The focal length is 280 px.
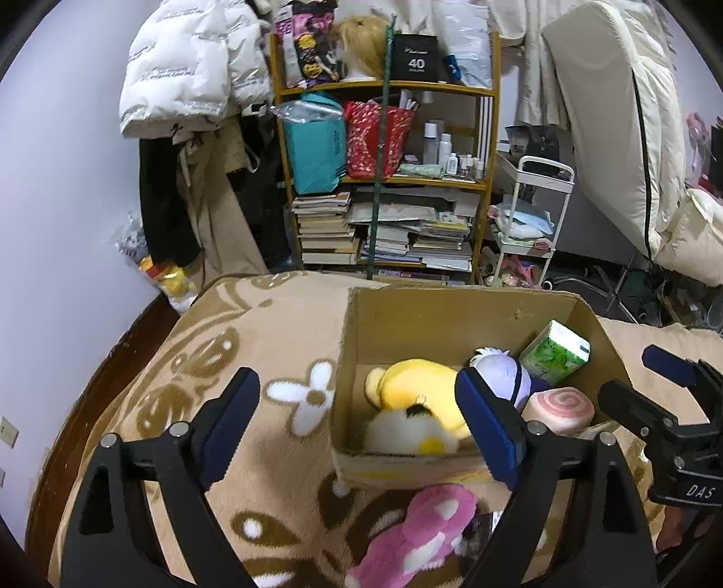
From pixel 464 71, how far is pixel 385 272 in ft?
2.61

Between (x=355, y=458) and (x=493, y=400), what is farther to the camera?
(x=355, y=458)

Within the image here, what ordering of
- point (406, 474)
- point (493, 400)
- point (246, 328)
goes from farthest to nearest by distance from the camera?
point (246, 328), point (406, 474), point (493, 400)

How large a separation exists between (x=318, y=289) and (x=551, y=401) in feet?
1.14

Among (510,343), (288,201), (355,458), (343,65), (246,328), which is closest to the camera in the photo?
(355,458)

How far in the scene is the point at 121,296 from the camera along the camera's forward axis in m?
0.80

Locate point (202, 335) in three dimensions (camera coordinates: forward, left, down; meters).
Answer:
(0.369, 0.233, 0.060)

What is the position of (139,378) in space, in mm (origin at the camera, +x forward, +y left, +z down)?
(316, 335, 128)

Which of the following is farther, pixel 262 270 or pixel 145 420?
pixel 262 270

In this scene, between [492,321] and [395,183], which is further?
[395,183]

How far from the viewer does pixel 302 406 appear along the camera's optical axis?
268 millimetres

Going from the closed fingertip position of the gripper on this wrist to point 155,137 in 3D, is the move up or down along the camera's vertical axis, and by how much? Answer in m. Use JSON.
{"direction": "up", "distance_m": 0.440}

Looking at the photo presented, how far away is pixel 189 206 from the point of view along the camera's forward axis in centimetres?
77.7

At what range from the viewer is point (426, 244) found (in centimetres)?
100.4

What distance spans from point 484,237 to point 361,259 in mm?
463

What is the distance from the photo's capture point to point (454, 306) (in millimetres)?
244

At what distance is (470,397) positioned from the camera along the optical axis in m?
0.10

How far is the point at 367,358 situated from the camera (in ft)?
0.95

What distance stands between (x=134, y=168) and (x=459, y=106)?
127.2cm

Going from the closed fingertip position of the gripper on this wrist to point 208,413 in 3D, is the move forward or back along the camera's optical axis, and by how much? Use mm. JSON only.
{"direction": "back", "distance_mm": 54}

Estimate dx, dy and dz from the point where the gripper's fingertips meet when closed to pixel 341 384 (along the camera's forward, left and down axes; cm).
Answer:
(4.9, 1.0, 2.5)

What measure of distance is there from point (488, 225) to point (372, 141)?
1.561 ft

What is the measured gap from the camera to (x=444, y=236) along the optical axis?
37.86 inches

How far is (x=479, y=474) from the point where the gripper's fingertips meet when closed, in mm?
140

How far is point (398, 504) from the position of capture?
189 mm

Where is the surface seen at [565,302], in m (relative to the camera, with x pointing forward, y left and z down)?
(0.234, -0.218, 0.008)

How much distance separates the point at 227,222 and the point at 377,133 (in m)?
0.59
